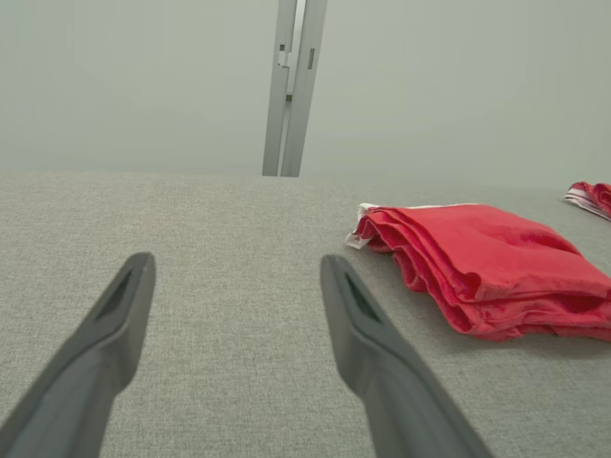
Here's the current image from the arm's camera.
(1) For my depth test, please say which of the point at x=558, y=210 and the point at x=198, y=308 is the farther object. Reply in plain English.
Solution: That's the point at x=558, y=210.
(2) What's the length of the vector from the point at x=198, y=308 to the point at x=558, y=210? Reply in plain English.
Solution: About 0.48 metres, straight-line.
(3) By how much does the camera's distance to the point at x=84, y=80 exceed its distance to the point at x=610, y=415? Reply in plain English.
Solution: By about 0.43 metres.
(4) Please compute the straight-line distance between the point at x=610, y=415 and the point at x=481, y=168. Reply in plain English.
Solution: About 0.77 metres, straight-line.
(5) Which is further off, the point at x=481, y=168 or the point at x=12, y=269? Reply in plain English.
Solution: The point at x=481, y=168, I'd say.
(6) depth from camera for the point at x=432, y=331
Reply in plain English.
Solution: 0.30 metres.
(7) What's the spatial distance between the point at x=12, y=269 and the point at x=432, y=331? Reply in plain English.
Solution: Just about 0.31 metres.
